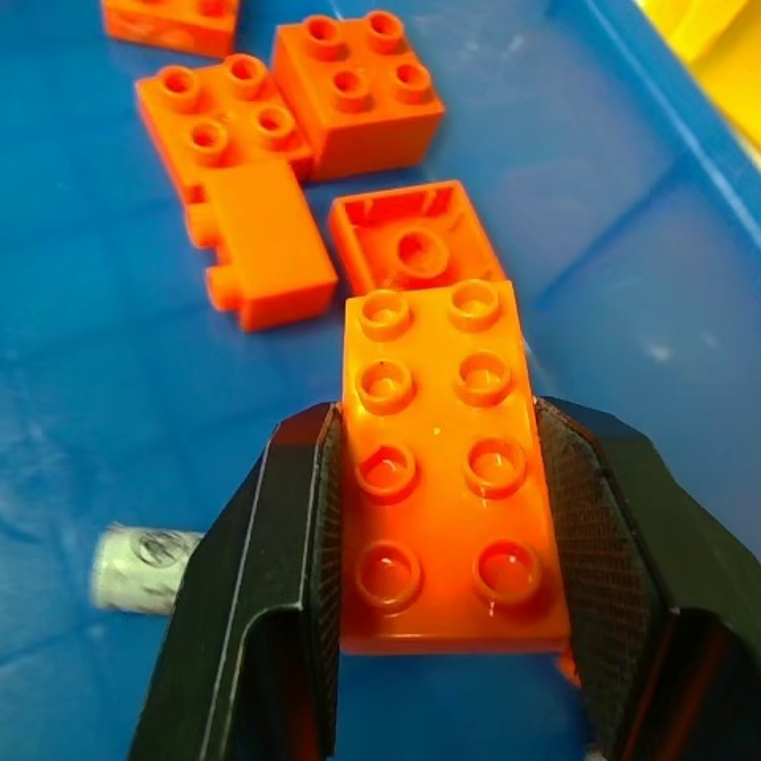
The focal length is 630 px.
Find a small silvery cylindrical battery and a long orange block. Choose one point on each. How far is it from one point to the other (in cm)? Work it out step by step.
Small silvery cylindrical battery: at (140, 563), depth: about 10.9 cm
Long orange block: at (273, 276), depth: about 12.4 cm
Gap in the image plane: about 5.7 cm
Depth gap = 12.4 - 10.9 = 1.5 cm
Total distance = sqrt(gap in the image plane^2 + depth gap^2) = sqrt(5.7^2 + 1.5^2) = 5.9 cm
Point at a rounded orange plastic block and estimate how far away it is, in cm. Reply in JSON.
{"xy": [449, 550], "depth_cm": 8.8}
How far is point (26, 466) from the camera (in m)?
0.12
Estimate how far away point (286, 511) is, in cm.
7.1
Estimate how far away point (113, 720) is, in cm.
10.1
